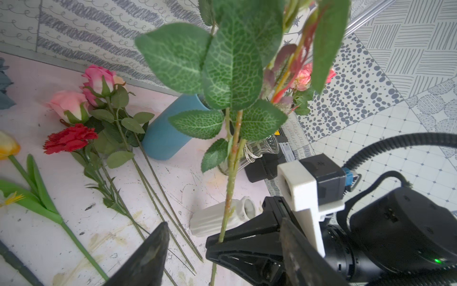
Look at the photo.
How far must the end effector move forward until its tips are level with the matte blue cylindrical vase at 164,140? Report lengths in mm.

It's 266 mm.

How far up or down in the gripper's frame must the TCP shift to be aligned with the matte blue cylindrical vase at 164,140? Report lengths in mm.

The gripper should go 81 mm down.

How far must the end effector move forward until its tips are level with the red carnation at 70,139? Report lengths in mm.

It's 176 mm.

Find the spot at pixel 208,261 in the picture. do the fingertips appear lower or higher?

The fingertips are higher in the picture.

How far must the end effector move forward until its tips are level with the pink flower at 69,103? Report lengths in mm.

It's 227 mm.

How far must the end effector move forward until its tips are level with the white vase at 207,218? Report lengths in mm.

It's 198 mm.

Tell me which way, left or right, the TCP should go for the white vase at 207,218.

My answer: left.

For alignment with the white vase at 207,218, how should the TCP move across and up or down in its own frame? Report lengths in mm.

You'd move 43 mm left and 243 mm down.

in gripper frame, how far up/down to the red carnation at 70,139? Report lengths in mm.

It's 33 mm down.

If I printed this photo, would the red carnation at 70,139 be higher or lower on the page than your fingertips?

The red carnation at 70,139 is higher in the photo.

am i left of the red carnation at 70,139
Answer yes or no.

No.

